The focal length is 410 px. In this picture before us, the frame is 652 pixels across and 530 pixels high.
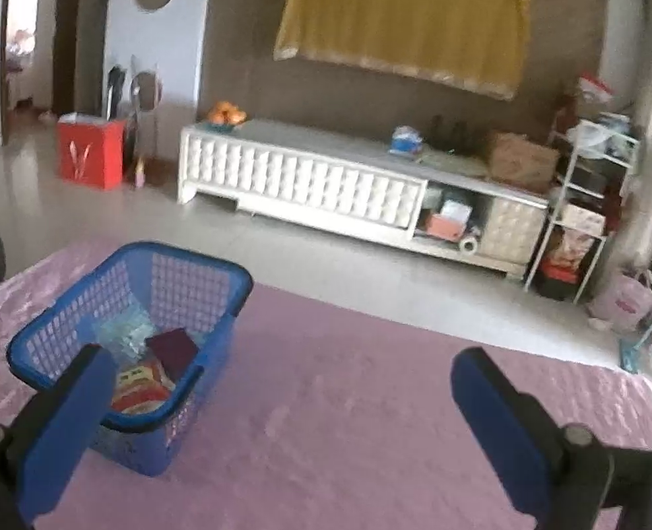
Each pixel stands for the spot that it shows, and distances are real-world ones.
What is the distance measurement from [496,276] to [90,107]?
3260 mm

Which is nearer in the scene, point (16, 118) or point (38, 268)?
point (38, 268)

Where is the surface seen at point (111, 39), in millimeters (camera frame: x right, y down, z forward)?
(-1217, -1292, 1827)

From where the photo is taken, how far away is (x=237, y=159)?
175.3cm

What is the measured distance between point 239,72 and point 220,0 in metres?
0.42

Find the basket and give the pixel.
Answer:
[176, 437]

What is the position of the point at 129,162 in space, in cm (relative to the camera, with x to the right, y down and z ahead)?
(-111.3, -57.2, 204.6)

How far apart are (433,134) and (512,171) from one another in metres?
0.44

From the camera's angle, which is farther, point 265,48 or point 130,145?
point 130,145

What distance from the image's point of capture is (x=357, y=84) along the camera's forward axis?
1808 mm

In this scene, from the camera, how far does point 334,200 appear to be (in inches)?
69.56

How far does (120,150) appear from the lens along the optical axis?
1869 millimetres

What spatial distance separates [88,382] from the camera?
0.297 ft

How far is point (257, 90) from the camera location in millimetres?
1923

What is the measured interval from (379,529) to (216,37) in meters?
2.17

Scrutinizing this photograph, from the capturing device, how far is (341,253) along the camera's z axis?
1747 mm

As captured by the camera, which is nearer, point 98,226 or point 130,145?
point 98,226

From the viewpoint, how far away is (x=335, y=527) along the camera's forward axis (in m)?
0.34
